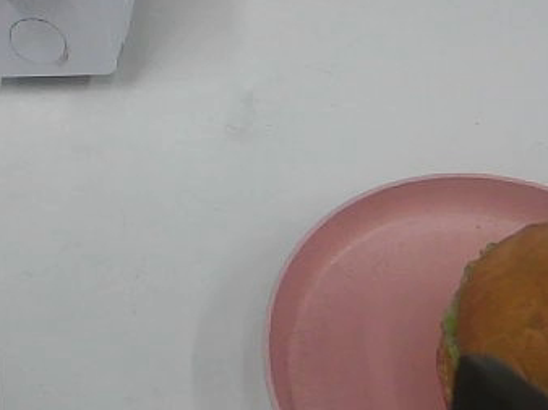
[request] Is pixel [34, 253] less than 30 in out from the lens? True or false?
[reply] True.
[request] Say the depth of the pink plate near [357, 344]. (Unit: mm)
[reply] 397 mm.
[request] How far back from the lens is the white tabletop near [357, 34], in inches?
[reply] 22 in.
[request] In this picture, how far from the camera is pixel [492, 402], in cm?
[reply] 11 cm.
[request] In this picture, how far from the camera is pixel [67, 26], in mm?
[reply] 497 mm.
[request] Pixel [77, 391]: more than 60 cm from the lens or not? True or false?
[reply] False.
